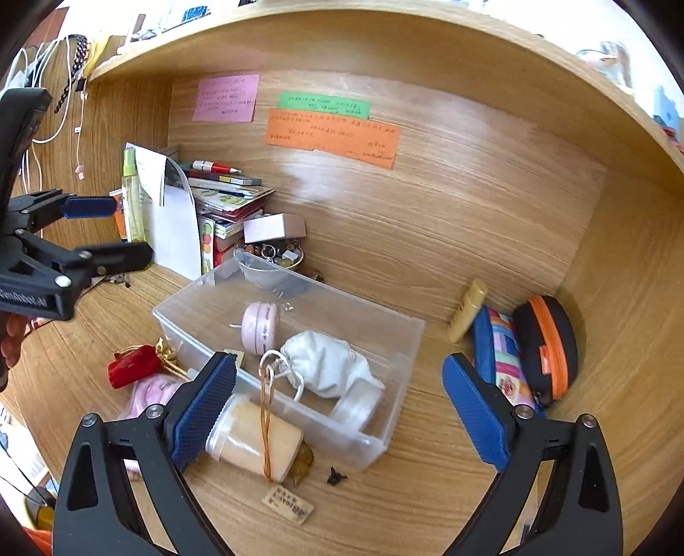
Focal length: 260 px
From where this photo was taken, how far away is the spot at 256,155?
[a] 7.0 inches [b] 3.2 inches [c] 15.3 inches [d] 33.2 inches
c

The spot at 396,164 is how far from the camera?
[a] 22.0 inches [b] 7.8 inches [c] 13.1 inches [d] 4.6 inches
c

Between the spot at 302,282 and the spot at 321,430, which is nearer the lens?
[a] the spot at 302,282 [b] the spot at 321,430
b

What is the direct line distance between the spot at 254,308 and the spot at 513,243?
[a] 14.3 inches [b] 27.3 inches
a

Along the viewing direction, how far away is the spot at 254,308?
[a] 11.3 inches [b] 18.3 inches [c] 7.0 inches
a

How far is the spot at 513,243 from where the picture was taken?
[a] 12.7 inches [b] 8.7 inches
a

